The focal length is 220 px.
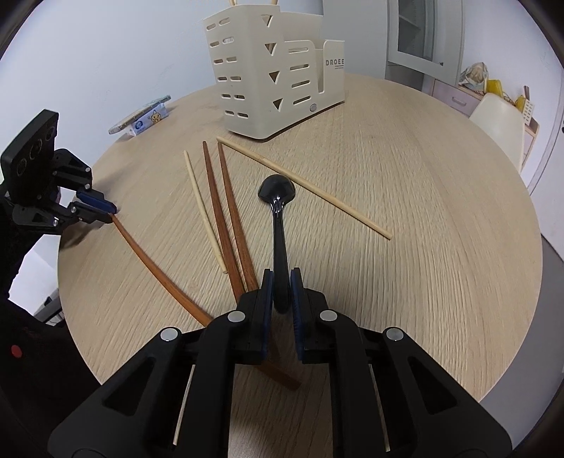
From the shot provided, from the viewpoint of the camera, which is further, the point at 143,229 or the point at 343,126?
the point at 343,126

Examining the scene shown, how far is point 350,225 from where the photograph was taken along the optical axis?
156mm

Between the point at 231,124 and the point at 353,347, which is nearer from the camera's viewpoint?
the point at 353,347

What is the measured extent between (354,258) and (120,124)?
50.3cm

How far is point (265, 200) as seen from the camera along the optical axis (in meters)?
0.176

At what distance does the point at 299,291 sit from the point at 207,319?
62 mm

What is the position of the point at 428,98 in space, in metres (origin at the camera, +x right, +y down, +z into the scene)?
(0.378, -0.323, 0.385)

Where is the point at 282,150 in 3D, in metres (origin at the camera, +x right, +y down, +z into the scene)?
(0.002, -0.082, 0.232)

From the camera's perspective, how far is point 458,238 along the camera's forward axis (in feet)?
0.439

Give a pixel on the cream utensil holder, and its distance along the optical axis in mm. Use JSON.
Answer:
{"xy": [275, 81], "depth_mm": 203}

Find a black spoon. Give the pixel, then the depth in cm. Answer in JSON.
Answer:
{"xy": [277, 197], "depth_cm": 17.1}

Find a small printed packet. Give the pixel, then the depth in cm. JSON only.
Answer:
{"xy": [148, 118], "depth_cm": 37.5}

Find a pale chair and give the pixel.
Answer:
[494, 120]

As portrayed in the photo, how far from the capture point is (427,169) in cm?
19.3

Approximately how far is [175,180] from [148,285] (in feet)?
0.418

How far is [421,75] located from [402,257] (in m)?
1.929

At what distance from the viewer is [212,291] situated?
131mm

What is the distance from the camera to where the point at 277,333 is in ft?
0.365

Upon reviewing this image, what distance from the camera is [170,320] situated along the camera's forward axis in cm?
11.9

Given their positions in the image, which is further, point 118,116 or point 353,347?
point 118,116

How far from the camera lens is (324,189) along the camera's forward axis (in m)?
0.184
